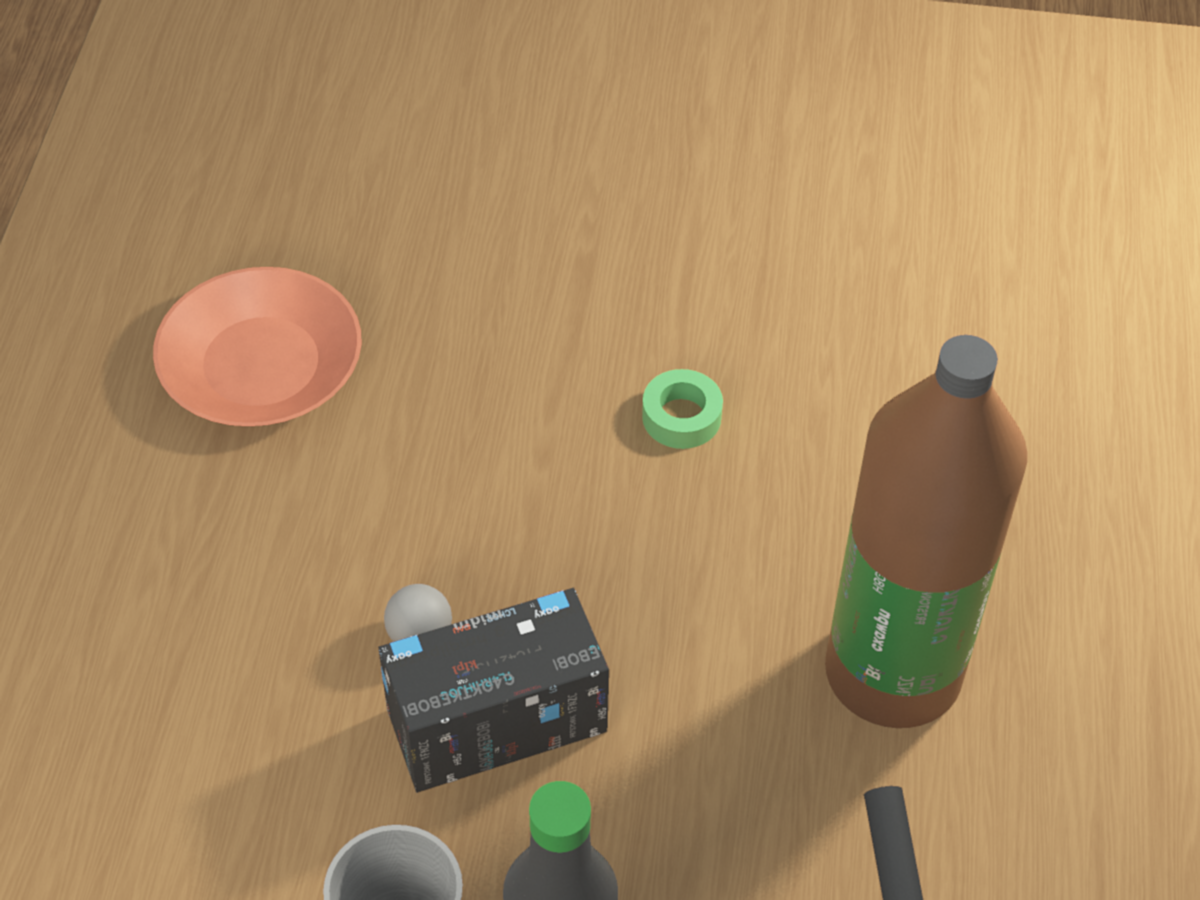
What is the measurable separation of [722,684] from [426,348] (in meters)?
0.34

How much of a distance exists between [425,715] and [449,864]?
11.3cm

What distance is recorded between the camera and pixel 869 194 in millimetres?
1584

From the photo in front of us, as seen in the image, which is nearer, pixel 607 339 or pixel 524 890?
pixel 524 890

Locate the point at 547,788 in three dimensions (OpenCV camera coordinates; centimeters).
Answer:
(-2.6, 16.5, 102.2)

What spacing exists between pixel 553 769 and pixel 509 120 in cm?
56.7

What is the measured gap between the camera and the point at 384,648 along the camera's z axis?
1.25 m

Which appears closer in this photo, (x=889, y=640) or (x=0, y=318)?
(x=889, y=640)

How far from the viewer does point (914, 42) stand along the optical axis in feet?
5.53

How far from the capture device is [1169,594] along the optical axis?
1370 mm

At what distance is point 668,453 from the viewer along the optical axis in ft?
4.71

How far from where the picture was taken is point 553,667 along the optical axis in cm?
124.2

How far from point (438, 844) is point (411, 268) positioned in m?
0.53

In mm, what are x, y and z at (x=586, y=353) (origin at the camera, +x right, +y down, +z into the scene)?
(-10, -68, 1487)

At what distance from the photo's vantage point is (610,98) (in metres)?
1.64

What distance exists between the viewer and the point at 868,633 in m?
1.24

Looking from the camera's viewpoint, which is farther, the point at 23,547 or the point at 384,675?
the point at 23,547

